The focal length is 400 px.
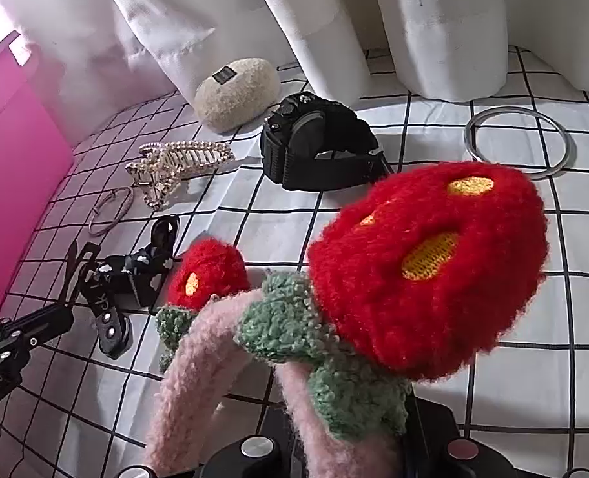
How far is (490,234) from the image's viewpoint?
6.7 centimetres

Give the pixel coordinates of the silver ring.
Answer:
(520,143)

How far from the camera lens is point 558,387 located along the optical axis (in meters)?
0.137

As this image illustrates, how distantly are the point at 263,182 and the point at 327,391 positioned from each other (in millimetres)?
219

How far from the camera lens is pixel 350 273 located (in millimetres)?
77

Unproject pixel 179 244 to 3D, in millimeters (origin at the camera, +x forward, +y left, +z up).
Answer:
(271, 80, -3)

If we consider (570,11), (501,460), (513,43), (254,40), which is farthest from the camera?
(254,40)

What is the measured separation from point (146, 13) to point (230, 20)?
0.266 feet

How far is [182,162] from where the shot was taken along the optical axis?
309 millimetres

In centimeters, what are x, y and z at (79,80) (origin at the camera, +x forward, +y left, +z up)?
(43.5, 28.3, 20.7)

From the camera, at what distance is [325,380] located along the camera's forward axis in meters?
0.074

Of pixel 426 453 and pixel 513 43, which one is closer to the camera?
pixel 426 453

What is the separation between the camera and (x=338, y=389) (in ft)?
0.240

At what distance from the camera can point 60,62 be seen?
402 millimetres

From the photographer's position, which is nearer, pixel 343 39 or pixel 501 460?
pixel 501 460

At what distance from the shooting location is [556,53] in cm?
24.7

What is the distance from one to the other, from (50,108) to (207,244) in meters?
0.399
